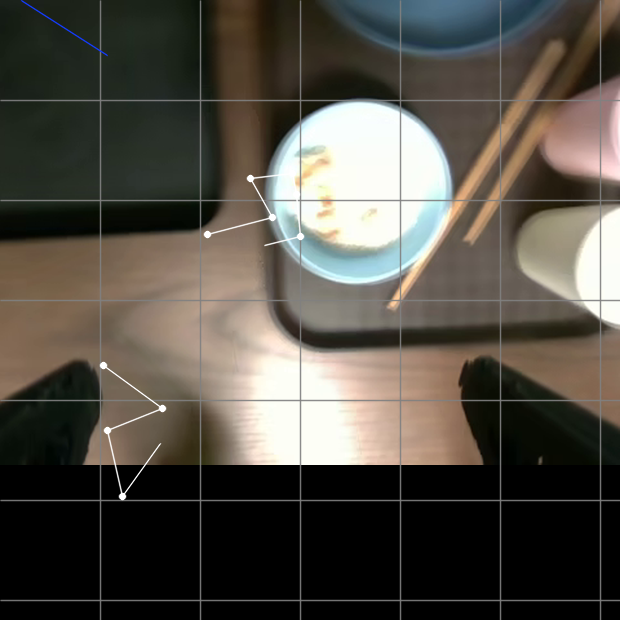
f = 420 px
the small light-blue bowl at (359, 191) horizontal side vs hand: right
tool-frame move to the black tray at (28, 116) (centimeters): left: 18.2, up: 1.5, forward: 24.1
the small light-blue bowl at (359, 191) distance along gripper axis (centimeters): 22.1
